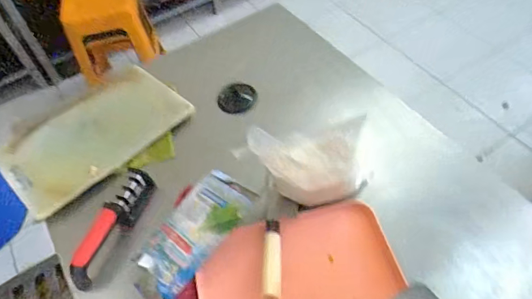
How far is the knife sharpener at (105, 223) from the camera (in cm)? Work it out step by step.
Opposite edges: (147, 173), (72, 281)
Real span ≈ 21.1 cm
Span in pixels = √((147 − 72)² + (281 − 173)²) = 131 px
Focal length ≈ 400 px
Distance from the camera = focal length × real span / span in pixels = 400 × 21.1 / 131 = 64.4 cm
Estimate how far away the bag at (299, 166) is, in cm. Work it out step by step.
Opposite edges: (247, 145), (359, 145)
Real span ≈ 17.5 cm
Span in pixels = 359 − 247 = 112 px
Distance from the camera = focal length × real span / span in pixels = 400 × 17.5 / 112 = 62.5 cm
